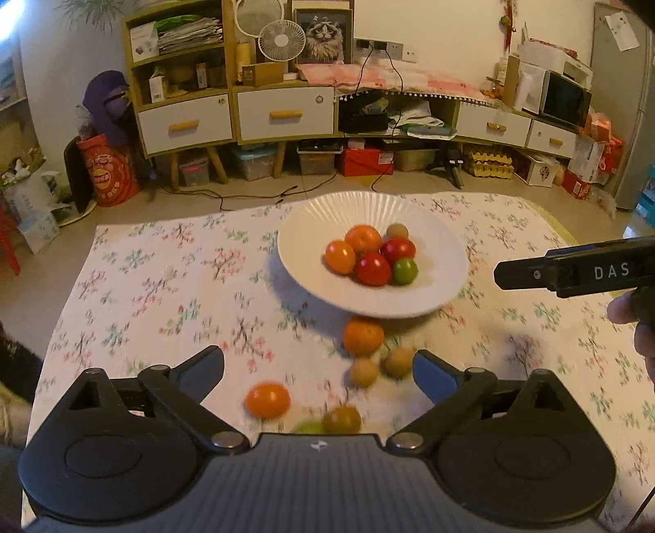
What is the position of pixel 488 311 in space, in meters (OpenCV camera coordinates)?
(0.191, 0.034, 0.304)

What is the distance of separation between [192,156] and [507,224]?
1.155 m

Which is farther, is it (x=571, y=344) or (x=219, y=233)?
(x=219, y=233)

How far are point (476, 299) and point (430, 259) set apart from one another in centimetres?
7.3

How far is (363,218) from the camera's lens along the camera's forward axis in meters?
0.390

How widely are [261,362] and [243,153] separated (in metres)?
1.083

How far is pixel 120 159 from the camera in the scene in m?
1.043

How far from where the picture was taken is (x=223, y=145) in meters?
1.122

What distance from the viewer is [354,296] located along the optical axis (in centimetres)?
29.2

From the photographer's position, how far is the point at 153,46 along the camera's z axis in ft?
2.419

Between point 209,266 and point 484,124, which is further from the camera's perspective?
point 484,124

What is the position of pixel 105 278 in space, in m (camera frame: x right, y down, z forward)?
(-0.288, -0.004, 0.341)

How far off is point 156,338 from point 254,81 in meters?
1.002

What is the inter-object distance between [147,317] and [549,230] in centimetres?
62.3

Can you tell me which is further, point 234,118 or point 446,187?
point 446,187

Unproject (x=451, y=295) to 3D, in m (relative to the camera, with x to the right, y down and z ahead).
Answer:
(0.128, 0.014, 0.275)

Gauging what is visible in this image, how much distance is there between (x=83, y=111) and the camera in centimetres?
85.4

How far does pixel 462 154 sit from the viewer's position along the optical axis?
128.2cm

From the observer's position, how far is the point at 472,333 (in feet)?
0.932

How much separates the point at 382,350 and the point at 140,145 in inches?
54.10

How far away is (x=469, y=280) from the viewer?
0.341 metres

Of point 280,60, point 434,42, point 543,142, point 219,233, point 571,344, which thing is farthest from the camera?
point 543,142

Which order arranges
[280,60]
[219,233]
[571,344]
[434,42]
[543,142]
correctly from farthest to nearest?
1. [543,142]
2. [434,42]
3. [280,60]
4. [219,233]
5. [571,344]
